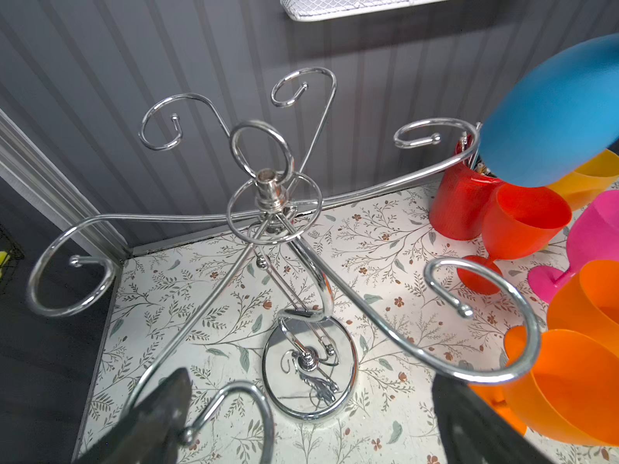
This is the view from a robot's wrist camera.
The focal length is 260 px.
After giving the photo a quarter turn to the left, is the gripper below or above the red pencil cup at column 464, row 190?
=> below
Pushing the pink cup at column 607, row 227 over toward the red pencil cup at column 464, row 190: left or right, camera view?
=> left
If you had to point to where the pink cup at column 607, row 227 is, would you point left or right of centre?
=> right
